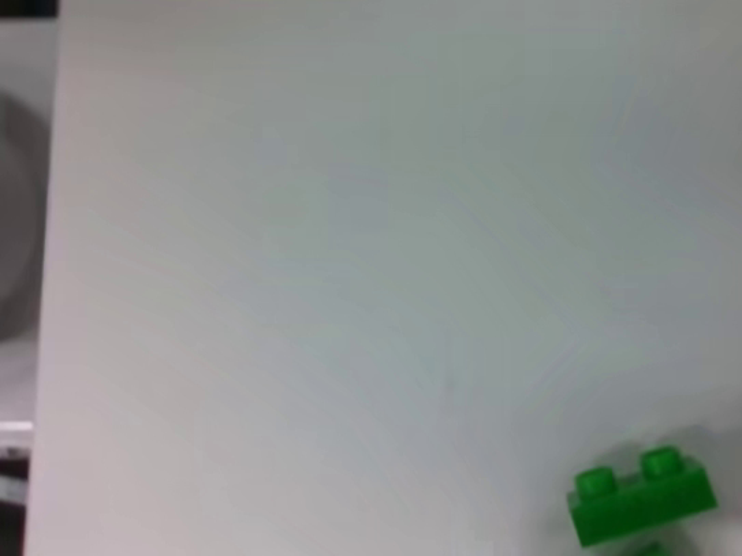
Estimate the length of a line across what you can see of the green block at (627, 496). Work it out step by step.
Actual size: about 3.0 cm
Edge pixels: (570, 516), (705, 471)
Size in pixels = sqrt((705 - 570)^2 + (516 - 471)^2) = 142 px
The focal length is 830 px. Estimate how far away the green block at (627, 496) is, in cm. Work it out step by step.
Depth = focal length * actual size / size in pixels = 830 * 3.0 / 142 = 17.5 cm
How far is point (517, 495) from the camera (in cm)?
19.5
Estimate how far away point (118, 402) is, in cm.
20.5
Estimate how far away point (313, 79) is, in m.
0.21
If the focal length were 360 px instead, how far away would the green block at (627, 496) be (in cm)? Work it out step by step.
Depth = focal length * actual size / size in pixels = 360 * 3.0 / 142 = 7.6 cm
